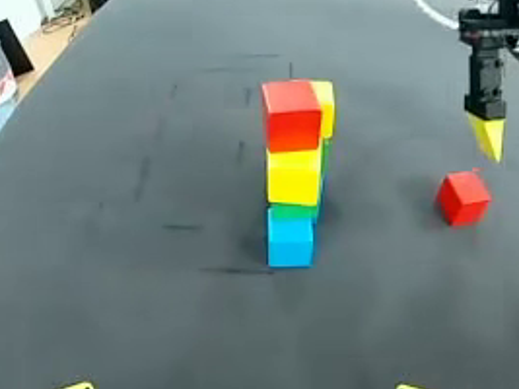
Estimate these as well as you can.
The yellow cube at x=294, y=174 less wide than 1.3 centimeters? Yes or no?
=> no
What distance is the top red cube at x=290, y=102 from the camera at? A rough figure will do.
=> Roughly 21 centimeters from the viewpoint.
